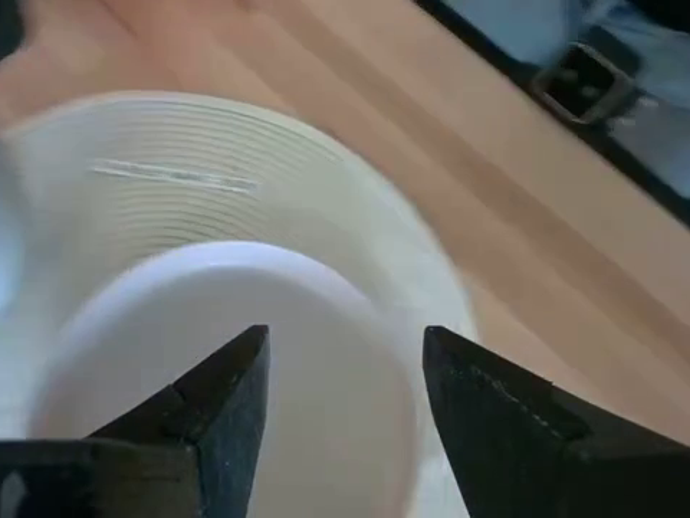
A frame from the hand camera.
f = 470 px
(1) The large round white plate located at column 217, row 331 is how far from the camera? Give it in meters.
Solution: About 0.252 meters from the camera.
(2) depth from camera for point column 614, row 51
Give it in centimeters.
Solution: Maybe 30.4 centimeters.
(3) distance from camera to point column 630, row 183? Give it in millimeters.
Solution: Somewhere near 343 millimeters.
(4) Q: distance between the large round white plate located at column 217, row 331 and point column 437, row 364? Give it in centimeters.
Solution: Just about 17.9 centimeters.
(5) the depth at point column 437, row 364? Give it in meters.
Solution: Depth: 0.099 meters.
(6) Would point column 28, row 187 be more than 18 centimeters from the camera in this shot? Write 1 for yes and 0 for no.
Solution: 1
